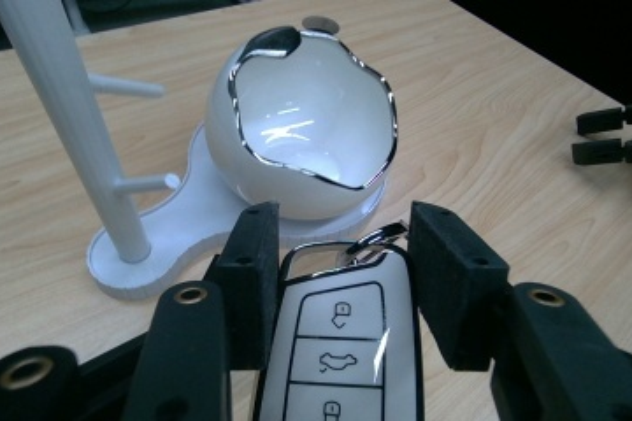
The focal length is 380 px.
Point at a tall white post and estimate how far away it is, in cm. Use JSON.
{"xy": [32, 18], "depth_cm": 12.8}
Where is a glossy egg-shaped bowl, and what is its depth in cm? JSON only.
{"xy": [301, 123], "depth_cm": 30.4}
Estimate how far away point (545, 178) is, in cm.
37.7
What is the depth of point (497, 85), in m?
0.47
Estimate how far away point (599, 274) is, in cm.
31.4
